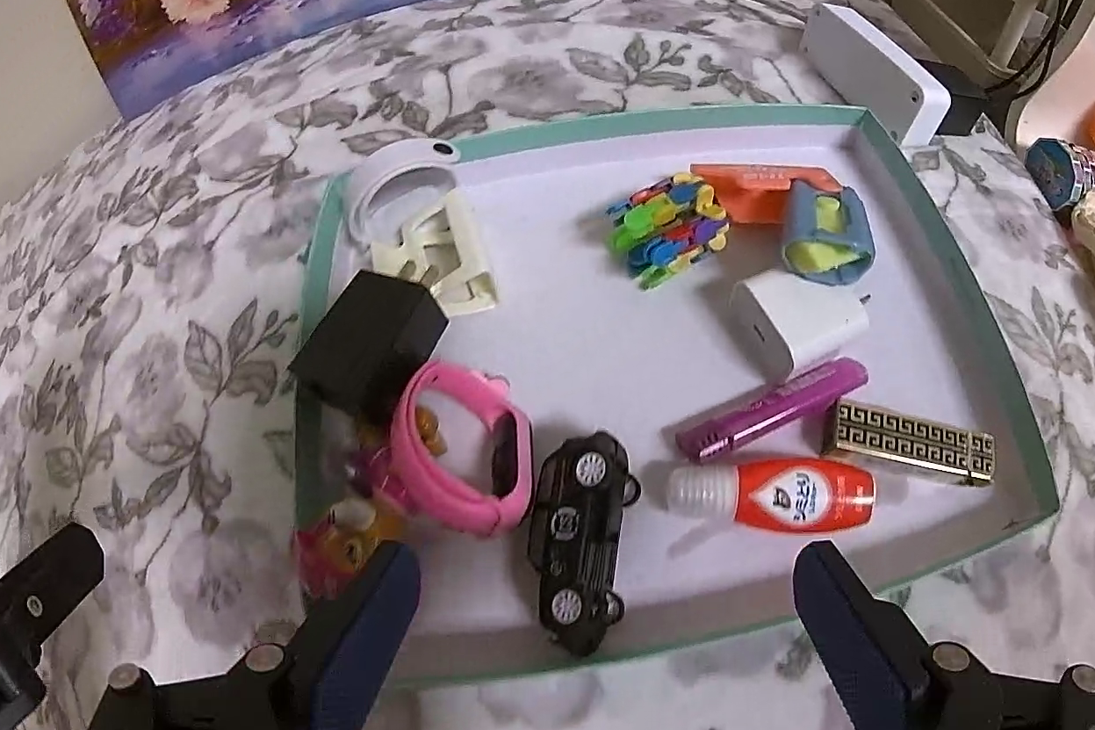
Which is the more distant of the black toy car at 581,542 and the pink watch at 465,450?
pink watch
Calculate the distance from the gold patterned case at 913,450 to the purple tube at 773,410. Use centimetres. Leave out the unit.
6.1
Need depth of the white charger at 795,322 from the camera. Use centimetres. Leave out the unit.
19.3
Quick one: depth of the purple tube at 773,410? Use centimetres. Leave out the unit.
19.4
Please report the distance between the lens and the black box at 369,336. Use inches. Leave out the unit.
7.0
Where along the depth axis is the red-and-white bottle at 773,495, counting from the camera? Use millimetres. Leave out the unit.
177
